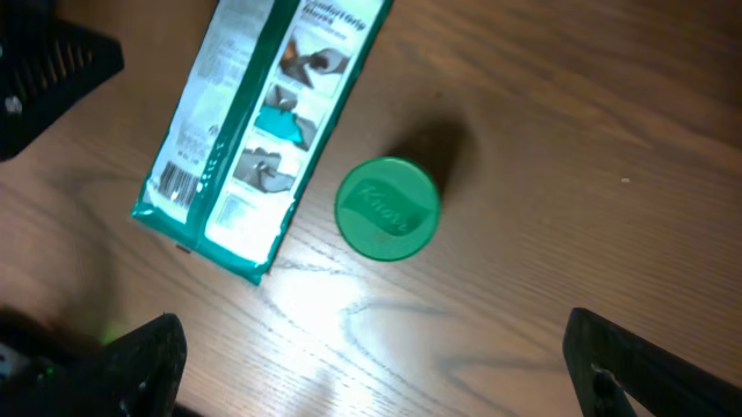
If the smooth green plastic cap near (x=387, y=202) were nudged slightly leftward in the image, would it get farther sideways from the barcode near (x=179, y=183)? No
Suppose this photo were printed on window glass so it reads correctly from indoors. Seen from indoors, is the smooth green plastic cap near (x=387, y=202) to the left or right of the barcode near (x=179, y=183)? Right
